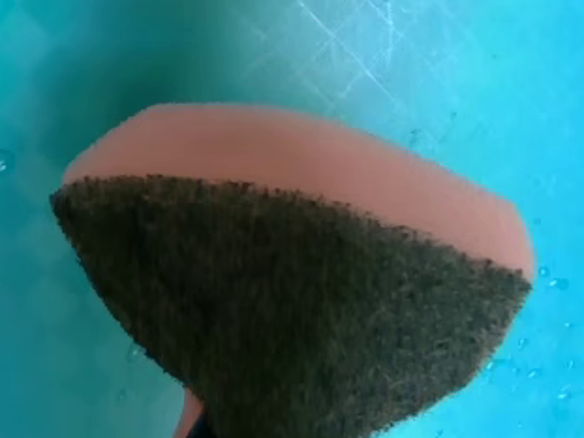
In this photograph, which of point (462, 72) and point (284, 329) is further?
point (462, 72)

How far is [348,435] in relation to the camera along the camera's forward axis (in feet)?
0.239

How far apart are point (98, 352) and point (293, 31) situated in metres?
0.108

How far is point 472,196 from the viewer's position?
0.175 m

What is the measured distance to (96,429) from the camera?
0.609 feet

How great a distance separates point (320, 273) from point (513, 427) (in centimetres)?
16.0

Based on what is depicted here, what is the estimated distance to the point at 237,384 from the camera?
0.228 ft

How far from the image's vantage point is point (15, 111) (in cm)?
15.8

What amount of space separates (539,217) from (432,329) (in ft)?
0.402

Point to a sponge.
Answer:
(293, 324)

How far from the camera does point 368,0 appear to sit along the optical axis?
15.9cm

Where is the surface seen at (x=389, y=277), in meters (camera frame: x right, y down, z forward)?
(0.011, 0.006, 0.067)

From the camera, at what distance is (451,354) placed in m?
0.073

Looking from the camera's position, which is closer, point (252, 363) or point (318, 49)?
point (252, 363)

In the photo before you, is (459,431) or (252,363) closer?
(252,363)

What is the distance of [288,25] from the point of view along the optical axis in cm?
15.9

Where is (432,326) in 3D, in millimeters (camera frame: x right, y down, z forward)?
(16, 12, 71)

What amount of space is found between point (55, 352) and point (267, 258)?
0.135 m
